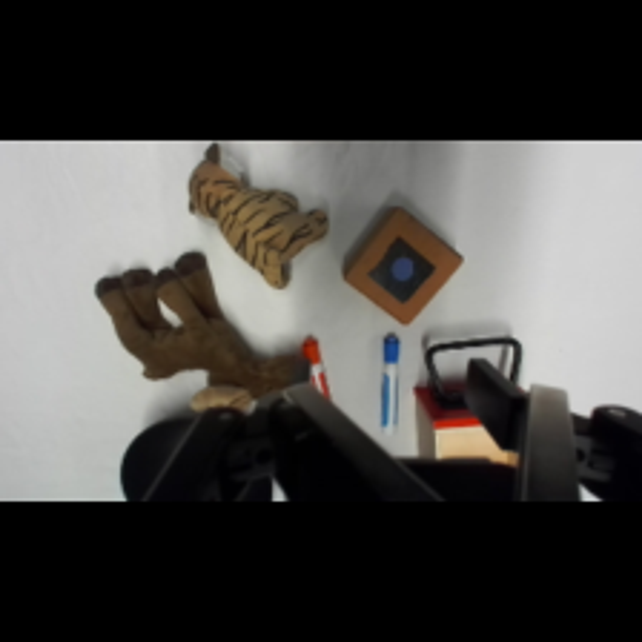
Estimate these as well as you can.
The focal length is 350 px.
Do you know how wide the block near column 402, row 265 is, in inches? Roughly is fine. 4
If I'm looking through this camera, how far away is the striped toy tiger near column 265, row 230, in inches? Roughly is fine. 12
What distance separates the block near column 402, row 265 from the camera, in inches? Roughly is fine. 14
